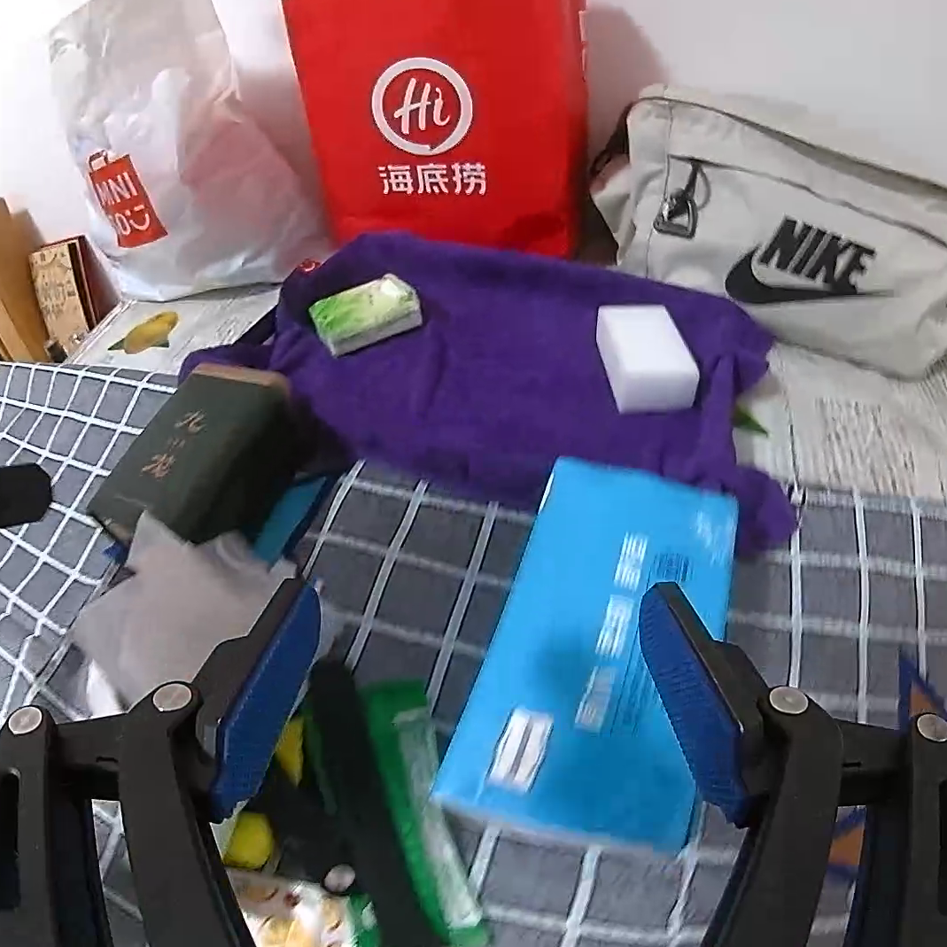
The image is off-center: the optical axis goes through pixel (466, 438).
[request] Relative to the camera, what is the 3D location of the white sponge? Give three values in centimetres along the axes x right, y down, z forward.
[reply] (10.3, -5.6, 32.6)
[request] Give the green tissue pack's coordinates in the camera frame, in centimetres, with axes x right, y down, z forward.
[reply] (-8.2, -9.8, 38.4)
